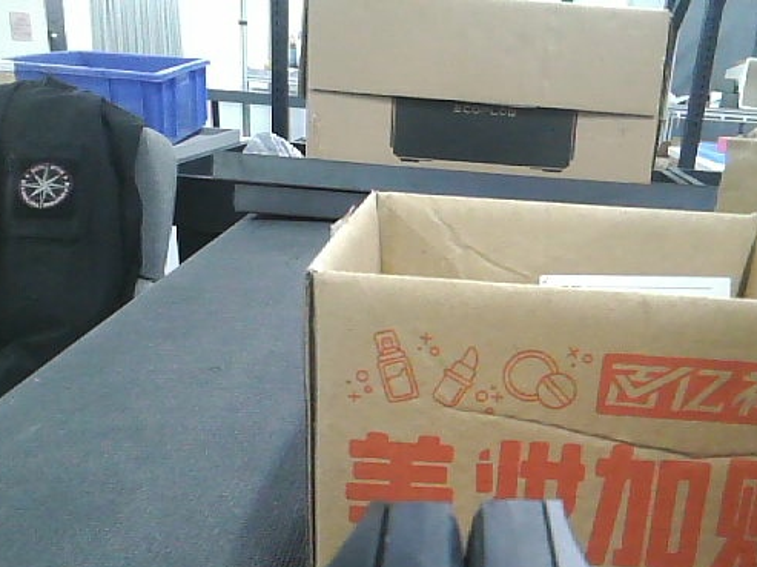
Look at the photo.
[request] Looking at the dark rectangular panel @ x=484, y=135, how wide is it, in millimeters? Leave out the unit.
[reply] 71
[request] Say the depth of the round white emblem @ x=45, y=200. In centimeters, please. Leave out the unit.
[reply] 104.2
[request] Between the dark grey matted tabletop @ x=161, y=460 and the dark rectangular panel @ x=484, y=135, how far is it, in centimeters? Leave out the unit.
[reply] 66.0
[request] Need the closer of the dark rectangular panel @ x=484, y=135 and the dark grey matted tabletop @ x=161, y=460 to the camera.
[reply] dark grey matted tabletop
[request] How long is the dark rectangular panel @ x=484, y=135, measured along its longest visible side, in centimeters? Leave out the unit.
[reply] 23.0
